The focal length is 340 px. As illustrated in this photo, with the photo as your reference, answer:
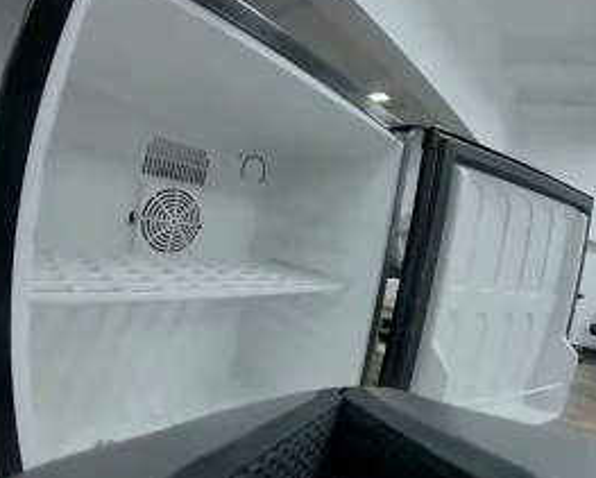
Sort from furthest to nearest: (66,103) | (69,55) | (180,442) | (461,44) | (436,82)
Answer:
(461,44)
(436,82)
(66,103)
(69,55)
(180,442)

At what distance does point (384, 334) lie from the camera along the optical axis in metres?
0.430

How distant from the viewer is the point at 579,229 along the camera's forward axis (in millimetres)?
489

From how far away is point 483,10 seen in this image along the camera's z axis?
2.566 meters

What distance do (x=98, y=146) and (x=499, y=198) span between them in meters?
0.514

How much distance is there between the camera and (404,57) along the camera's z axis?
71.51 inches

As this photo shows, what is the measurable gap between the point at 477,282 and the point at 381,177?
201 mm

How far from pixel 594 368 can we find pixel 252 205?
431.8 centimetres

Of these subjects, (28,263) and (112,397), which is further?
(112,397)

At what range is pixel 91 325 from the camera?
0.380 metres

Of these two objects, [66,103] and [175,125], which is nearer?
[66,103]

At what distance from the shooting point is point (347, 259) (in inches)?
17.78

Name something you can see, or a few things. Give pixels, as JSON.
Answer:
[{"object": "open fridge", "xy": [189, 297]}]

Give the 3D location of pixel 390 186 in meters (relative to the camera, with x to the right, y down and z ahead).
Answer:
(0.116, -0.066, 0.418)

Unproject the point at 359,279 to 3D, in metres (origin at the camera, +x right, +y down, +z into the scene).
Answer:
(0.079, 0.054, 0.439)

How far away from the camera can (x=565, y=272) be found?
0.499 meters

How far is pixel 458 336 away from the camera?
0.440 metres

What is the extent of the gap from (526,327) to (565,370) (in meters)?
0.121
